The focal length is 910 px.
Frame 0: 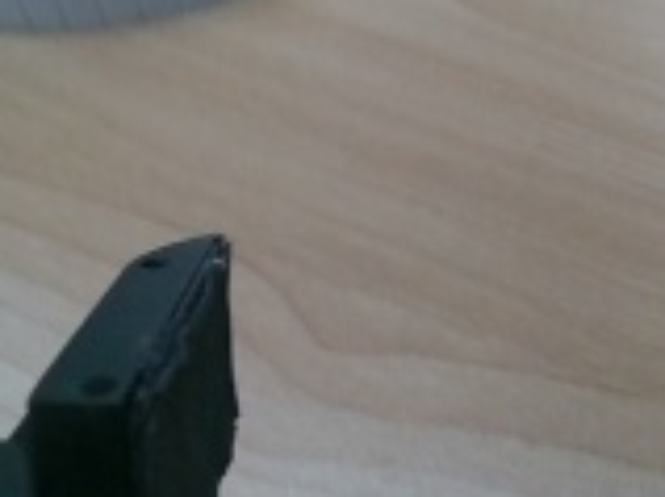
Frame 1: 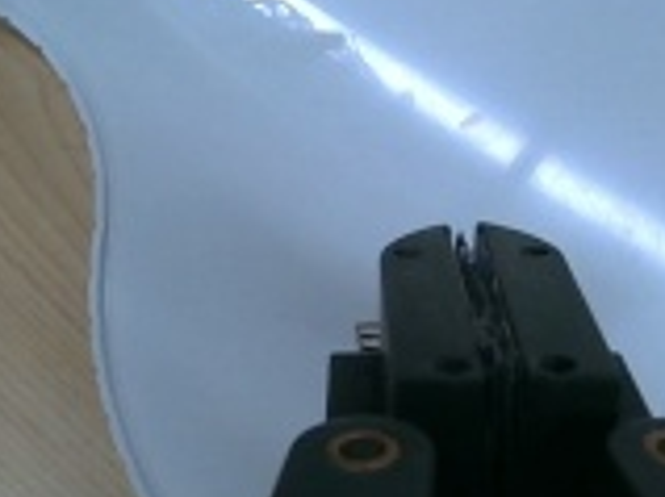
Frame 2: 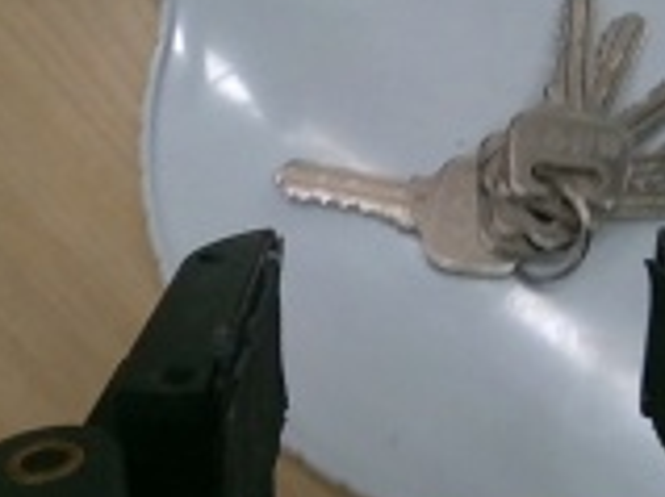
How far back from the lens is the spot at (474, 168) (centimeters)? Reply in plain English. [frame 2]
Maybe 18.3 centimetres.
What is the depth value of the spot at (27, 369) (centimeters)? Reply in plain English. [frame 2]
Roughly 20.1 centimetres from the viewpoint.
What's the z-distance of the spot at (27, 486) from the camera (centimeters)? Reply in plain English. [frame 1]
The spot at (27, 486) sits about 20.5 centimetres away.
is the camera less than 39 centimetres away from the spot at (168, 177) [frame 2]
Yep
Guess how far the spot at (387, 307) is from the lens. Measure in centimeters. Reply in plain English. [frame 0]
It's about 18.4 centimetres away.
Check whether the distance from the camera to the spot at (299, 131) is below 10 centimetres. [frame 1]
Nope
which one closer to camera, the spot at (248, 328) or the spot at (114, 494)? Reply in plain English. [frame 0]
The spot at (114, 494) is closer.
